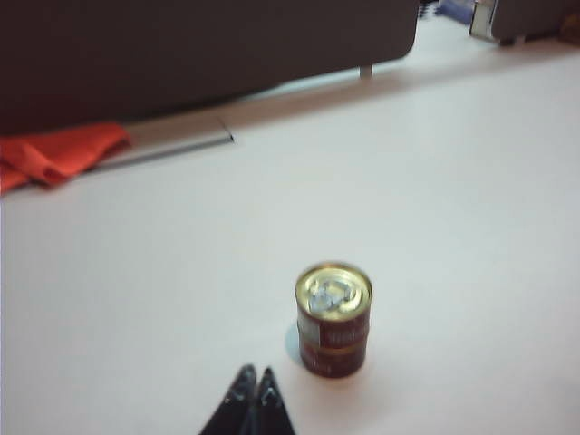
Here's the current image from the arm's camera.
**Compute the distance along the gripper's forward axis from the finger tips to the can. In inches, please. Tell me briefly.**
Something like 6.4 in.

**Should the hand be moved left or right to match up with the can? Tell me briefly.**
The can? right.

